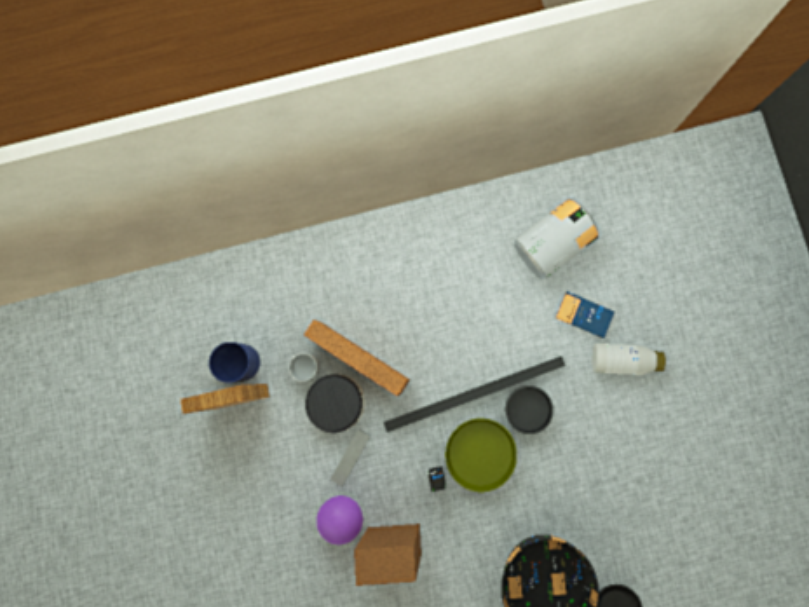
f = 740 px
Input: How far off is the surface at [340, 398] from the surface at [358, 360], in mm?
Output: 71
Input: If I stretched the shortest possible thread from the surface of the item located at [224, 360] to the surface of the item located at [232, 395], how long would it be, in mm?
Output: 10
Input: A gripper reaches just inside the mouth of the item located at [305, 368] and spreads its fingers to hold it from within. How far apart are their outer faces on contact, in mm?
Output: 38
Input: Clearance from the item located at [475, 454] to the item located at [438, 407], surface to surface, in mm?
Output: 24
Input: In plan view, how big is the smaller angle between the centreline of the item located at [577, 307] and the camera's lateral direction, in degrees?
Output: 24
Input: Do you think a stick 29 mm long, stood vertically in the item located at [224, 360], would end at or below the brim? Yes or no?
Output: Yes
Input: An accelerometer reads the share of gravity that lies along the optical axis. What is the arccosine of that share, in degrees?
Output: 7
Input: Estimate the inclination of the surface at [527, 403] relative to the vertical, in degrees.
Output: 90
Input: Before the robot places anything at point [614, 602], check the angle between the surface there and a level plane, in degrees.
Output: 1
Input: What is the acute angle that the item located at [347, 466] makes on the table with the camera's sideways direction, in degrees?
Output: 60
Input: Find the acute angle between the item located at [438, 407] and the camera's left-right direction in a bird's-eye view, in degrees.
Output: 20
